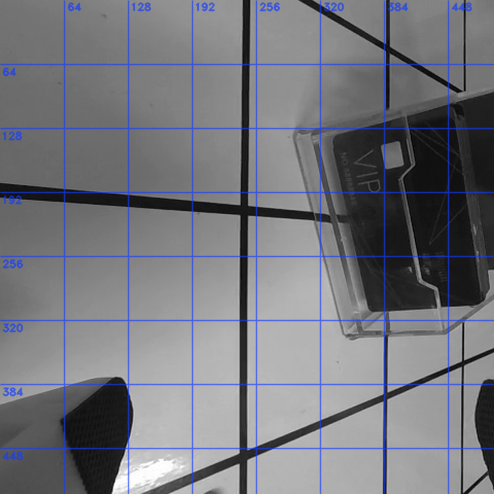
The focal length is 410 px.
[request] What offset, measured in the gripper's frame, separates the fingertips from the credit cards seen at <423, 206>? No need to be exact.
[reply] Estimate: 5 centimetres to the right, 1 centimetre up and 10 centimetres forward.
